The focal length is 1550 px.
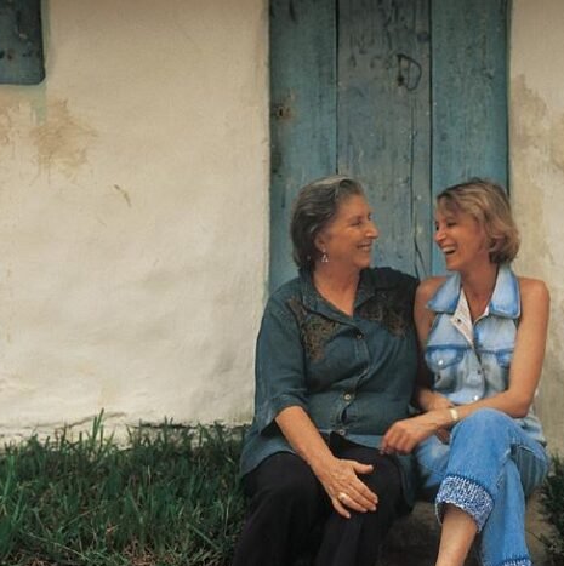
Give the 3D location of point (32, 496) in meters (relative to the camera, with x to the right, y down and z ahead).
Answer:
(-0.77, 0.66, 4.78)

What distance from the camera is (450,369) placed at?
466 centimetres

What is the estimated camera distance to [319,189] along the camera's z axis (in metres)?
4.74

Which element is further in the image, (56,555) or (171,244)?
(171,244)

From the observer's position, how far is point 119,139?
537 cm

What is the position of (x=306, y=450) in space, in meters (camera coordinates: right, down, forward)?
(0.07, 0.47, 4.37)

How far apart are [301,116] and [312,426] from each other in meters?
1.52

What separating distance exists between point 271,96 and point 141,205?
2.04 ft

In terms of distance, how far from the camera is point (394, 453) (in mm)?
4457

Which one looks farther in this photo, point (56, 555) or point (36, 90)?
point (36, 90)

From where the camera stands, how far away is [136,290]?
537 cm

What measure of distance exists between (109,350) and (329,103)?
1.18 meters

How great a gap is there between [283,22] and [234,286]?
3.19ft

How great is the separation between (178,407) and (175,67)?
46.5 inches

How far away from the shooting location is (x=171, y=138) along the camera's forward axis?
5.38 m

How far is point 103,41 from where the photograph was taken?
5.38 m

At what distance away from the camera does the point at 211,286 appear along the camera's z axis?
5.39 meters

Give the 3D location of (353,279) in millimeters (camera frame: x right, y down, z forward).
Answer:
(220, -11, 4797)

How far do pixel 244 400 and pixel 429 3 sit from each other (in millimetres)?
1566

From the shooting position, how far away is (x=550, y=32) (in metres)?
5.37
